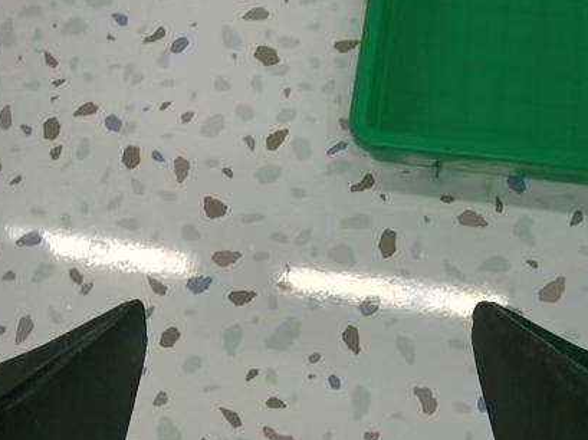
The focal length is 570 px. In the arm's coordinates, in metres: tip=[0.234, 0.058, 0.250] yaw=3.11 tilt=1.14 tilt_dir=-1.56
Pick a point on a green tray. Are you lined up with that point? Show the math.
Green tray: at (565, 36)
Where the gripper would land if lowered vertically: (341, 366)
Gap right in the picture ≈ 0.171 m
Gap up in the picture ≈ 0.243 m
Picture right, in the arm's axes = (cos(yaw), sin(yaw)) = (cos(3.11), sin(3.11)) = (-1.000, 0.032)
Picture up, in the arm's axes = (-sin(yaw), cos(yaw)) = (-0.032, -1.000)
Move = gap right · picture right + gap up · picture up = 0.171 · (-1.000, 0.032) + 0.243 · (-0.032, -1.000) = (-0.179, -0.238) m
Goal = tip + move = (0.234, 0.058) + (-0.179, -0.238) = (0.055, -0.180) m
Length of the move = √((-0.179)² + (-0.238)²) = 0.298 m
Lined up (within 0.02 m)? 0.298 ≥ 0.02, so no
